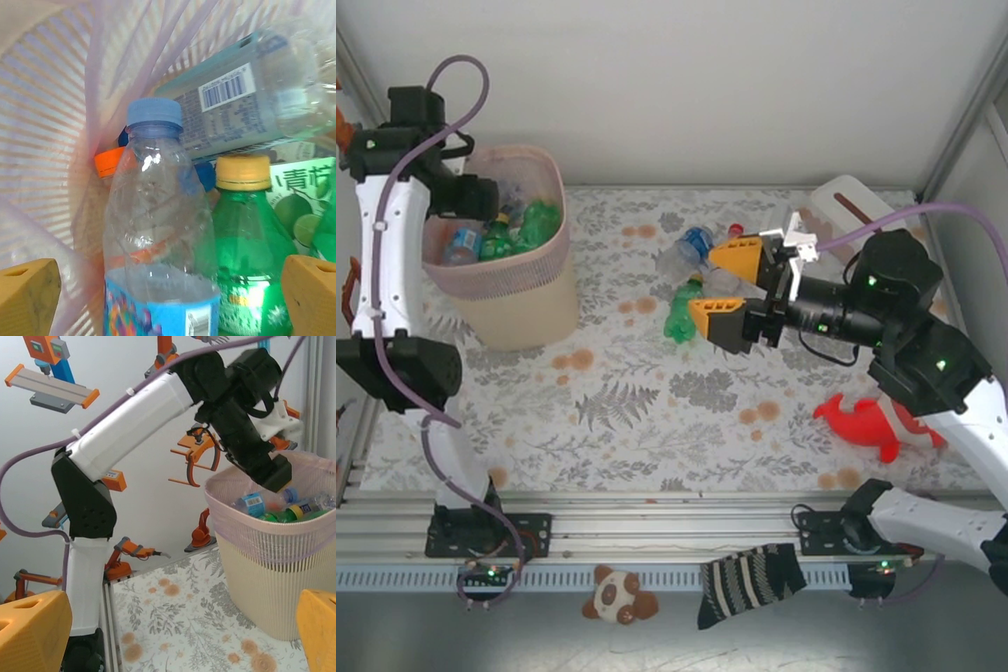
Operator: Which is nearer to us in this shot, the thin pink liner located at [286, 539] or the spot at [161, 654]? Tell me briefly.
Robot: That's the thin pink liner located at [286, 539].
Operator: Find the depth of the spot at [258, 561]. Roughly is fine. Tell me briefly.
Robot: The camera is 18 inches from the spot at [258, 561].
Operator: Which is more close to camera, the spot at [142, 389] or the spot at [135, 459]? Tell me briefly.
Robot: I'd say the spot at [142, 389].
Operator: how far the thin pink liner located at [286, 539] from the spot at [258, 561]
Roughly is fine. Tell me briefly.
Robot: I'd say 3 inches.
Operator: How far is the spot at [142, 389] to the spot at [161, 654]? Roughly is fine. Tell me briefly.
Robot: About 20 inches, straight-line.
